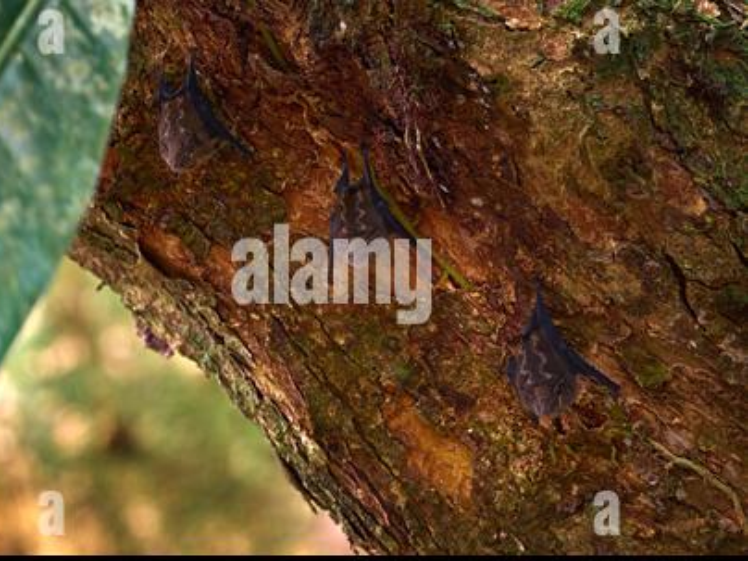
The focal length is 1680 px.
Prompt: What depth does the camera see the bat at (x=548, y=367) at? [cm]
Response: roughly 70.2 centimetres

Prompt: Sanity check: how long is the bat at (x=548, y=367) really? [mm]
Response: roughly 55 millimetres

